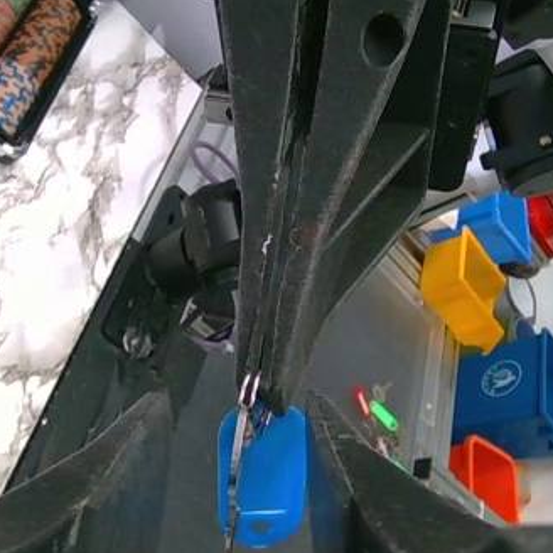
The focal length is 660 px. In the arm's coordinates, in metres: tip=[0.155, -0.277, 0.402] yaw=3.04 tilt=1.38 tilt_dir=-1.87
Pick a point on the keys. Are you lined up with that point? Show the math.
Keys: pixel (265, 471)
Where the gripper would land if lowered vertically: (237, 409)
Gap right in the image ≈ 0.017 m
Gap up in the image ≈ -0.010 m
Image right, in the arm's axes = (cos(yaw), sin(yaw)) = (cos(3.04), sin(3.04)) = (-0.995, 0.101)
Image up, in the arm's axes = (-sin(yaw), cos(yaw)) = (-0.101, -0.995)
Move = gap right × image right + gap up × image up = 0.017 × (-0.995, 0.101) + (-0.010) × (-0.101, -0.995) = (-0.016, 0.012) m
Goal = tip + move = (0.155, -0.277) + (-0.016, 0.012) = (0.139, -0.265) m
Distance to move = √((-0.016)² + 0.012²) = 0.02000 m
Lined up (within 0.02 m)? 0.02000 ≥ 0.02, so no
